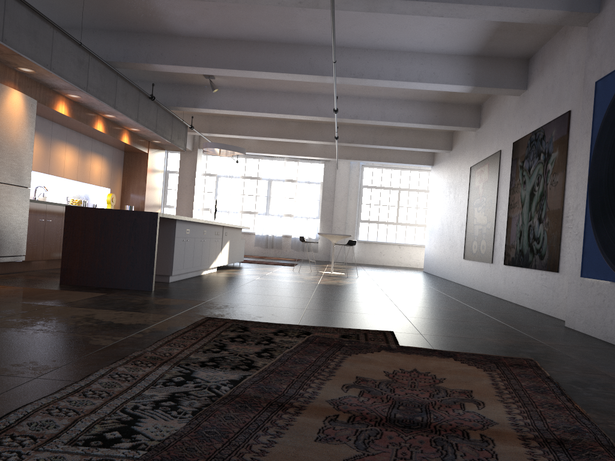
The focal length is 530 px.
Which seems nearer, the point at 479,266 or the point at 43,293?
the point at 43,293

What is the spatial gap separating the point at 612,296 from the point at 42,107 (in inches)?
314

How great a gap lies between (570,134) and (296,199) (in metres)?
14.0

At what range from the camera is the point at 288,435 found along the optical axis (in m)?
1.99

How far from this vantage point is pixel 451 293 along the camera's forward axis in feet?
30.8

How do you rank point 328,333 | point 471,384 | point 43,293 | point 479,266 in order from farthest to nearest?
1. point 479,266
2. point 43,293
3. point 328,333
4. point 471,384

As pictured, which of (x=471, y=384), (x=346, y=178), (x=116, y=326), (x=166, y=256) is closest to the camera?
(x=471, y=384)

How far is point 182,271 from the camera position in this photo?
8050mm

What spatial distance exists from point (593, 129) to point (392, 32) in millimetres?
3540

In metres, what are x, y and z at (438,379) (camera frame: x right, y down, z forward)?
(0.62, 0.79, 3.05)

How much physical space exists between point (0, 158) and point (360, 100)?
7.17 metres

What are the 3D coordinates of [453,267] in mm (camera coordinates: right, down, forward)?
(3057, 629, 13215)

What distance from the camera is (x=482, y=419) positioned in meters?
2.37

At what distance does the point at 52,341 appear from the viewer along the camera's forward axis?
338 centimetres

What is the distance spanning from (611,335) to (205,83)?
31.0 feet

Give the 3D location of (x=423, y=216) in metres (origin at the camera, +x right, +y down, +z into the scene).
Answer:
(3.56, -0.99, 20.37)

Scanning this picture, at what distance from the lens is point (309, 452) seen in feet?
6.05

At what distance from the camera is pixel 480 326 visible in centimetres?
550

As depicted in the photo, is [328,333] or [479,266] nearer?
[328,333]

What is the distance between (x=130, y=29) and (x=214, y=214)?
9481 mm

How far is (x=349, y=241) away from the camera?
38.8 ft

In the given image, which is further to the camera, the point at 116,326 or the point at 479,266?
the point at 479,266

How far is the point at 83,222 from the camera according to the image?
21.2 feet
